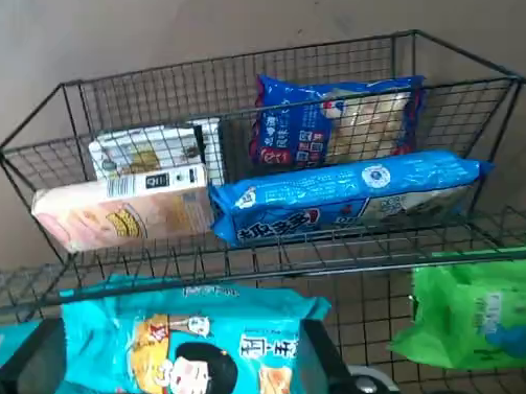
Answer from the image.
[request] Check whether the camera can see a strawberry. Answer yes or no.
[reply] no
[request] Point to the pink-white pack, then give the depth in m.
[reply] [122, 216], 0.366 meters
